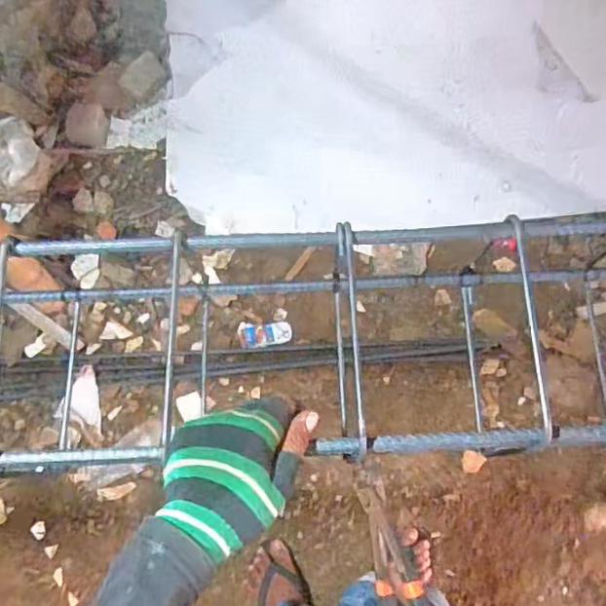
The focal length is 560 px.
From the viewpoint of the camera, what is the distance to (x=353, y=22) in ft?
5.545

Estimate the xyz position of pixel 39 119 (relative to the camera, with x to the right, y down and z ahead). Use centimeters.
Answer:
(-74.8, -52.1, 159.9)

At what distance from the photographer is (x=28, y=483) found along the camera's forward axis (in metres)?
1.321

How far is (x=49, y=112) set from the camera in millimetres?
1614

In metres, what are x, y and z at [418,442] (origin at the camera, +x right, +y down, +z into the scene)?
(0.097, 0.117, 0.473)

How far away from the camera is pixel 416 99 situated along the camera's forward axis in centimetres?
170.1

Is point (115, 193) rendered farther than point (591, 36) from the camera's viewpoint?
No

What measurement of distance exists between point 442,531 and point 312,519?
29.4 cm

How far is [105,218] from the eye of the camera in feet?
5.112

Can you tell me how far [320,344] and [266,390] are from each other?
0.177 meters

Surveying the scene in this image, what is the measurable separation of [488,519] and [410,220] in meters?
0.785

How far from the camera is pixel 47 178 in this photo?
155.7 centimetres

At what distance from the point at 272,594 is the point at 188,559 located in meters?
0.934

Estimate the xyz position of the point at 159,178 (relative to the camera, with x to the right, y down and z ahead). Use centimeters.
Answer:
(-41.3, -35.7, 162.1)

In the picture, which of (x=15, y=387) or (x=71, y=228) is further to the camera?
(x=71, y=228)

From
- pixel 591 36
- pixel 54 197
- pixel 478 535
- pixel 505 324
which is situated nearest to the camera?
pixel 478 535

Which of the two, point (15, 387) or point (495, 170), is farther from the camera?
point (495, 170)

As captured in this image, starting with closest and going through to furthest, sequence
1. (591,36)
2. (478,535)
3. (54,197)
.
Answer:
(478,535)
(54,197)
(591,36)

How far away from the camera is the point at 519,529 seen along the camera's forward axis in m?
1.270

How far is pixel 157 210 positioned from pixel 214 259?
0.821ft

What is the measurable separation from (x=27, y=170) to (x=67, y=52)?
40.2 cm

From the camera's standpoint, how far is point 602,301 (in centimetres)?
152.9

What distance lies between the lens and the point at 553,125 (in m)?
1.803
